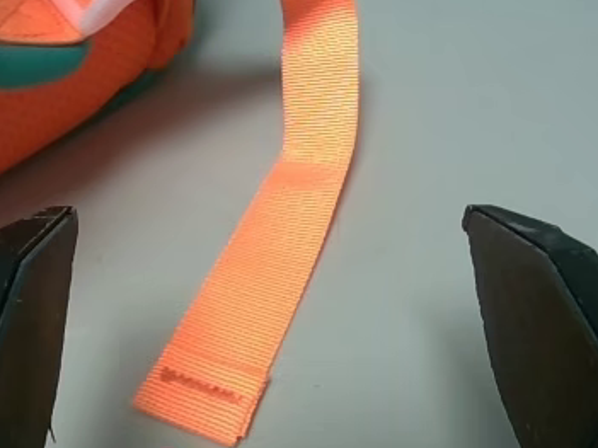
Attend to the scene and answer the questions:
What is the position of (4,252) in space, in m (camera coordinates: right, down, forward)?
(-0.045, 0.005, 0.098)

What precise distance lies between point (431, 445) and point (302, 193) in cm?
8.0

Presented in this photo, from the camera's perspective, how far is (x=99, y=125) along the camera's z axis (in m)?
0.220

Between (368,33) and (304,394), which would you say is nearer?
(304,394)

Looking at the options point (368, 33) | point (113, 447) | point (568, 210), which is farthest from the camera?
point (368, 33)

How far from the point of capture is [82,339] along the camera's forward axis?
0.519 feet

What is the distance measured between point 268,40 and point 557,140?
0.114m

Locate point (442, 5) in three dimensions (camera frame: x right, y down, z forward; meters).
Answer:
(0.062, -0.095, 0.295)

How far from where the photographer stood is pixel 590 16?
0.289 m

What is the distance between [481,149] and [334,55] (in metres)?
0.055

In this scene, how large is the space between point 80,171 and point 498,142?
13.4 cm

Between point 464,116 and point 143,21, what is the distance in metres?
0.112

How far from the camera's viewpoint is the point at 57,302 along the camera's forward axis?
112mm

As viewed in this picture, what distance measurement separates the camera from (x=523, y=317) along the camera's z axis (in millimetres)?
106

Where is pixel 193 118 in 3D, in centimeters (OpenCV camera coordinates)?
(-3.6, -3.6, 22.4)

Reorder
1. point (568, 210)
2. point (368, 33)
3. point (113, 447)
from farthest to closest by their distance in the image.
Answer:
1. point (368, 33)
2. point (568, 210)
3. point (113, 447)

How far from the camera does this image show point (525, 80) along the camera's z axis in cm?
25.0

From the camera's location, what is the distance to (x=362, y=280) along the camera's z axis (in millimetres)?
177

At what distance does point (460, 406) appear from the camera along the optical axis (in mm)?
154

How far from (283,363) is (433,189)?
7.6 centimetres

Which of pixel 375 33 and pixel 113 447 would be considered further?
pixel 375 33

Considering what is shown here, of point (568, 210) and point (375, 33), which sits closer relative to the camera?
point (568, 210)

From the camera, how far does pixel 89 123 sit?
0.221 meters
